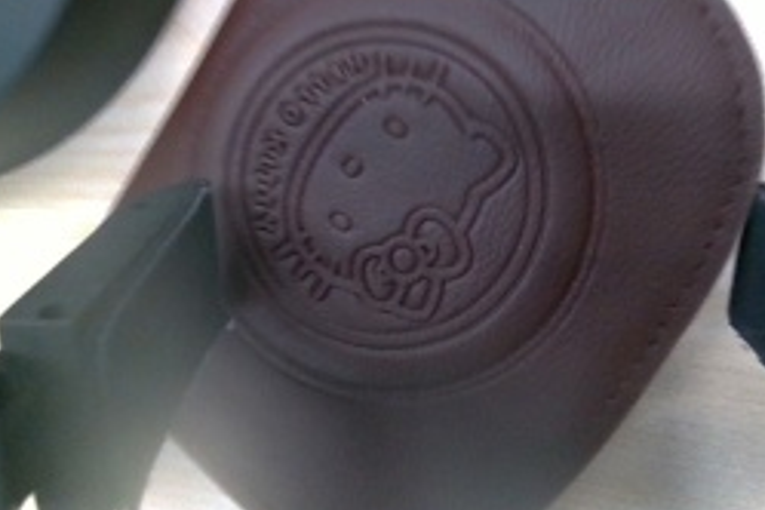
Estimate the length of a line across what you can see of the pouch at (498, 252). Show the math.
Actual size ~ 8.3 cm
Edge pixels: (198, 73), (668, 353)
Apparent size = sqrt((668 - 198)**2 + (353 - 73)**2) = 547 px
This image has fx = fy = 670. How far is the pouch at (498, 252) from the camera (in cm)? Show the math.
Depth = focal length * actual size / apparent size = 670 * 8.3 / 547 = 10.2 cm
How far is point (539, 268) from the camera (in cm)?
9.7
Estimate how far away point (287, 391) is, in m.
0.10
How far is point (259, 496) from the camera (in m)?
0.11
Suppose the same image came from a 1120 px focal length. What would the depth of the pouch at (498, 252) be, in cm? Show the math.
Depth = focal length * actual size / apparent size = 1120 * 8.3 / 547 = 17.0 cm
